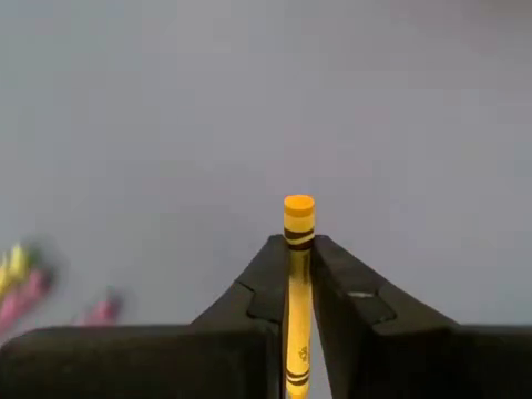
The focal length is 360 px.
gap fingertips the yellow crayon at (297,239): 0.012 metres.
